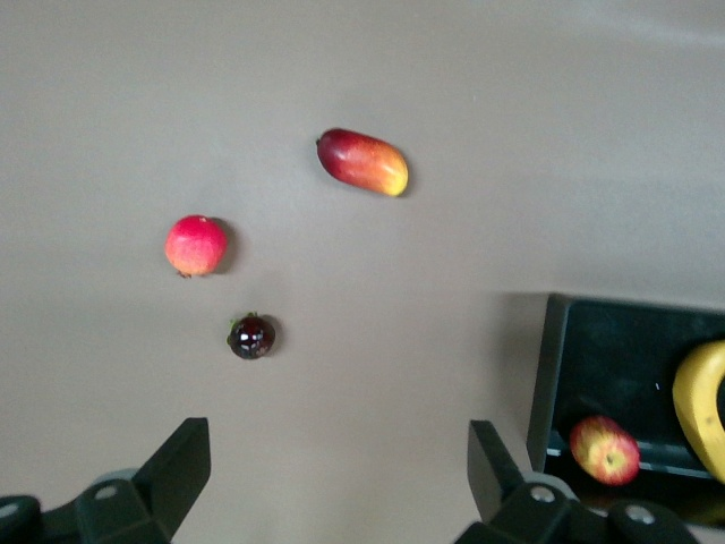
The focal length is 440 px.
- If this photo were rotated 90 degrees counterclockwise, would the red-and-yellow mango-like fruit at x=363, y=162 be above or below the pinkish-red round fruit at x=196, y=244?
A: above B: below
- A
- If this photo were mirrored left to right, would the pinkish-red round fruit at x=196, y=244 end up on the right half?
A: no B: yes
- B
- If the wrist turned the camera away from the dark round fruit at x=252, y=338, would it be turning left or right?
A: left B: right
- B
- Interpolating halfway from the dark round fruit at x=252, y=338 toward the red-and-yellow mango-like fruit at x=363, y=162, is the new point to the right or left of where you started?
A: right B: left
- A
